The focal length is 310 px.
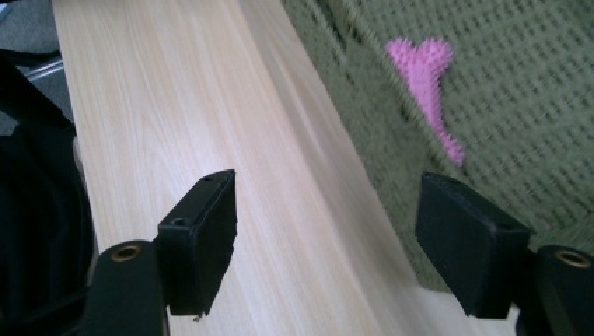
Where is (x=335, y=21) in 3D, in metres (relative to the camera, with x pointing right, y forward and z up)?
(0.024, 0.185, 0.089)

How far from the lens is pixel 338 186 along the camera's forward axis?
255mm

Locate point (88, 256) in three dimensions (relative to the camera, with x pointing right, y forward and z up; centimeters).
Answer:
(-23.0, 33.4, -9.9)

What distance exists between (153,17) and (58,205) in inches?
9.30

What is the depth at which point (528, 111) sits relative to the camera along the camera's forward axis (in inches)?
9.87

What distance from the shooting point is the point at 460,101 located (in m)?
0.259

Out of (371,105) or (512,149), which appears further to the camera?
(512,149)

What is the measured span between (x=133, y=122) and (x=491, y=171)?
0.322 metres

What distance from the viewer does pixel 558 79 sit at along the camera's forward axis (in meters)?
0.255

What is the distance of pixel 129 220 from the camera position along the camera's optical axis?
0.267m

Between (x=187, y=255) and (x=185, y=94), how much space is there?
26.2cm

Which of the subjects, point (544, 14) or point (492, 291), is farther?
point (544, 14)

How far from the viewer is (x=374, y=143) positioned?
20.5 cm

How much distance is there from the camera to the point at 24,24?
1314 mm

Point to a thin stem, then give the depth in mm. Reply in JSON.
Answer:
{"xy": [426, 84], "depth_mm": 236}

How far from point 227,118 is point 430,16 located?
0.710ft

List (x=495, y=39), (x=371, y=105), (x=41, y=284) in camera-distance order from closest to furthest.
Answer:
(x=371, y=105), (x=495, y=39), (x=41, y=284)

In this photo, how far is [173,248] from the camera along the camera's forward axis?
0.069 metres
